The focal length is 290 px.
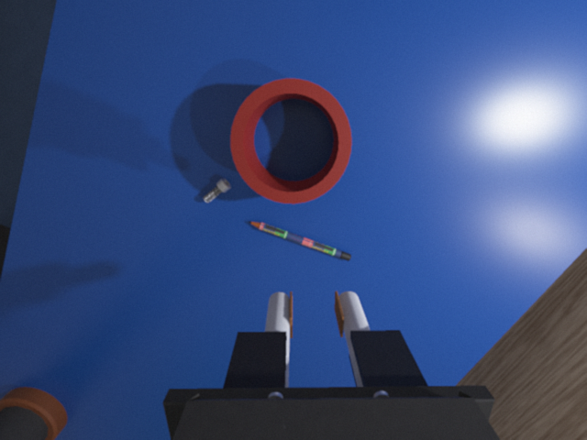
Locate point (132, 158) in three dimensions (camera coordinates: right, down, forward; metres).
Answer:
(-0.160, -0.062, 0.287)

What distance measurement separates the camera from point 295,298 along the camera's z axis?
0.33m

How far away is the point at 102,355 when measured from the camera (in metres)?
0.37

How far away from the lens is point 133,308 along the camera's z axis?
344 mm

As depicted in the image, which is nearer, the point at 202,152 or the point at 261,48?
the point at 261,48

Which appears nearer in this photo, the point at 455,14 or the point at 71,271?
the point at 455,14

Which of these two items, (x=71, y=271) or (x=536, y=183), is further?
(x=71, y=271)

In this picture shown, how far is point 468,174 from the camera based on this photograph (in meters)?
0.28

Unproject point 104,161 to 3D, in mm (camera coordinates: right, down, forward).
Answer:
(-190, -58, 290)

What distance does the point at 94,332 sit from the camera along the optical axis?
1.176 feet

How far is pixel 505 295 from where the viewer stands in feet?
1.03

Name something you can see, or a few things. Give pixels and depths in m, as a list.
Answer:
- bolt (217, 190): 0.283 m
- pen (302, 240): 0.298 m

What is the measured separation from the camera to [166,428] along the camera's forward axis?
1.332 ft

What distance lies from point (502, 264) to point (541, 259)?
3.9 cm

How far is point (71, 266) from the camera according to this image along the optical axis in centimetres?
33.0

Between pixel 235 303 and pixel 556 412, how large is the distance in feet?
1.60

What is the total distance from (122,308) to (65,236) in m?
0.10

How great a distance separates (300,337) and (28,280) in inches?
12.87
